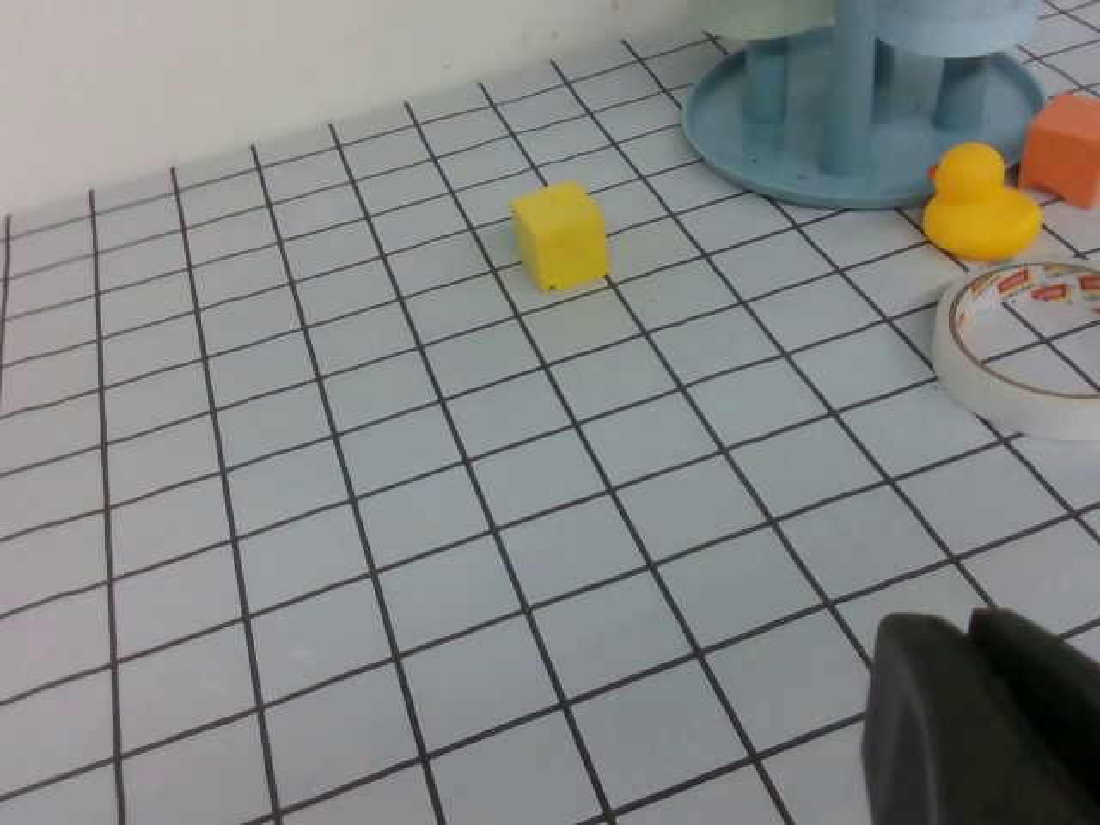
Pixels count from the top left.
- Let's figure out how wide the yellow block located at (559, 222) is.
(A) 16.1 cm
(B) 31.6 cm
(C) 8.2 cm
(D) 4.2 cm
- (D) 4.2 cm
